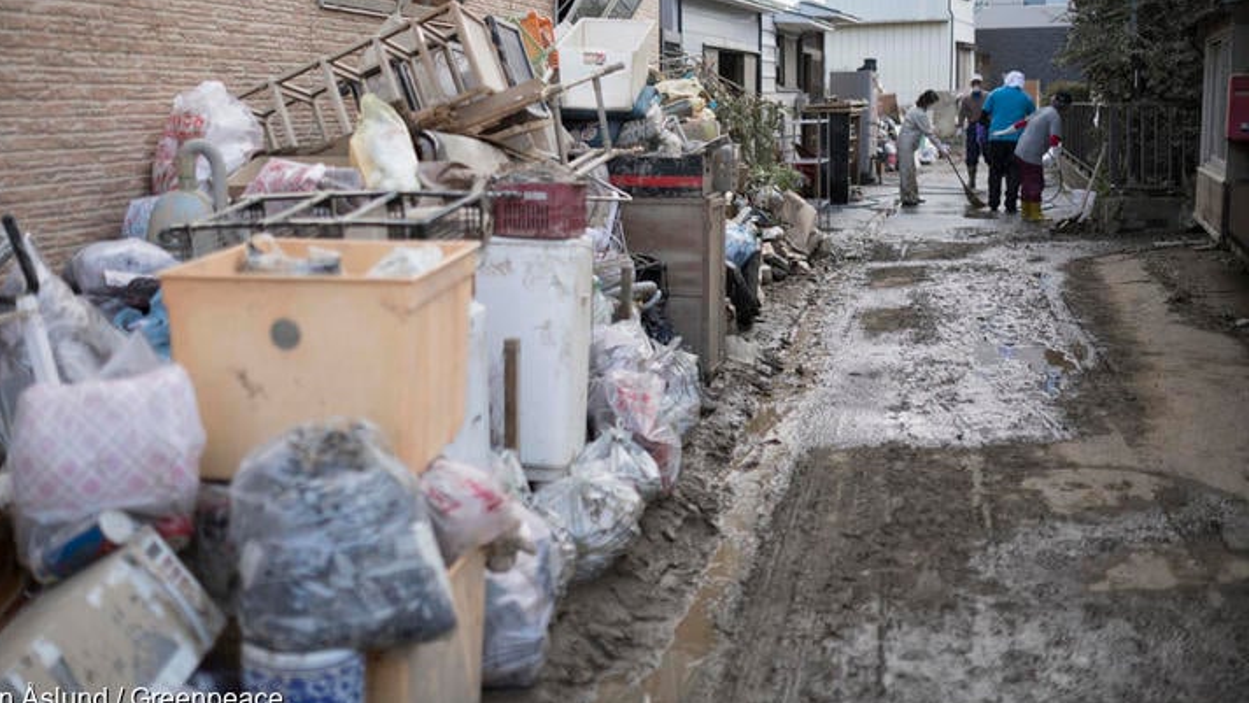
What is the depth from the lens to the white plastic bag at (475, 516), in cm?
324.0
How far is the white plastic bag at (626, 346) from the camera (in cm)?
568.6
